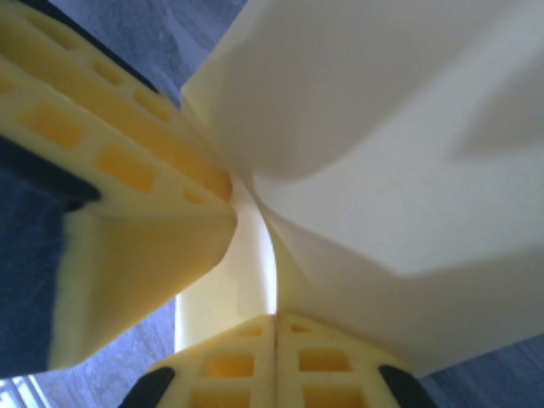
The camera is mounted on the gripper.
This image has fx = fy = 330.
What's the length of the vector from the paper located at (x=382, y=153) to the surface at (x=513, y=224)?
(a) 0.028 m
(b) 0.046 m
a
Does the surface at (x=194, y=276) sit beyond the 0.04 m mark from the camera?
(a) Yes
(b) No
a
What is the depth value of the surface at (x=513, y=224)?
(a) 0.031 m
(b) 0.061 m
b
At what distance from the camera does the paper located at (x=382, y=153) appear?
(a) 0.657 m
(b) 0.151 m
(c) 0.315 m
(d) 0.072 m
d
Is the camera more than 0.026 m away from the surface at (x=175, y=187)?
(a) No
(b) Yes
b
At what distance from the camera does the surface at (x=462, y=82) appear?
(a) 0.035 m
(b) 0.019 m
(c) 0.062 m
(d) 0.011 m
c
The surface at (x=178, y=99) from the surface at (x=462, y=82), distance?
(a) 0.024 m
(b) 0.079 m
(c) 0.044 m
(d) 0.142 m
b
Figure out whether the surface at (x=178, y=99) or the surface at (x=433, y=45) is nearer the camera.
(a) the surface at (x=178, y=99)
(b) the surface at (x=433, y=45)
b
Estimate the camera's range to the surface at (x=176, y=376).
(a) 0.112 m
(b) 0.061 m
b
